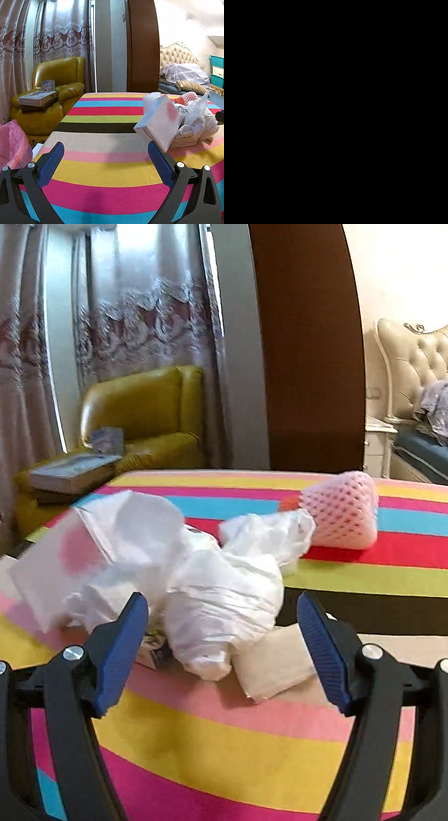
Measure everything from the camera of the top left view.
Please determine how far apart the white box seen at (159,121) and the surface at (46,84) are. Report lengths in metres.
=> approximately 1.355 m
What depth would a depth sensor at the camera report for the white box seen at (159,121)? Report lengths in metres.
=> approximately 0.162 m
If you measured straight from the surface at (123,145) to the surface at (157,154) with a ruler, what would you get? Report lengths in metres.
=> approximately 0.117 m
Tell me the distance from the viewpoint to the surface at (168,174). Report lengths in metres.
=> approximately 0.065 m
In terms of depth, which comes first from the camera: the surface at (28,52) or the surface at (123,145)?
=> the surface at (123,145)
